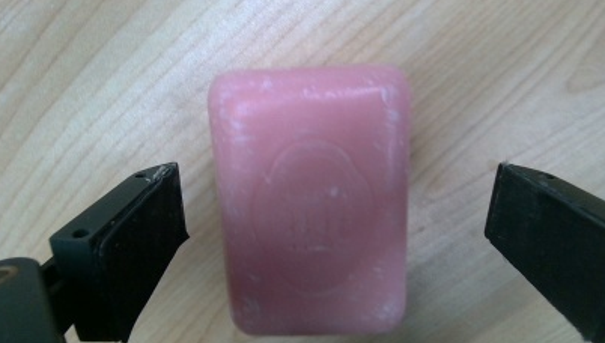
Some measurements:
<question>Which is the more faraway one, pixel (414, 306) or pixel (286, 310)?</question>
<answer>I'd go with pixel (414, 306).</answer>
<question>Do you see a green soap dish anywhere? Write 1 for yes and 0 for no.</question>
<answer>0</answer>
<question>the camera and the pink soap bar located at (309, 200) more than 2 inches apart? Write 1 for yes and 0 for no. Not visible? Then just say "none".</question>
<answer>1</answer>
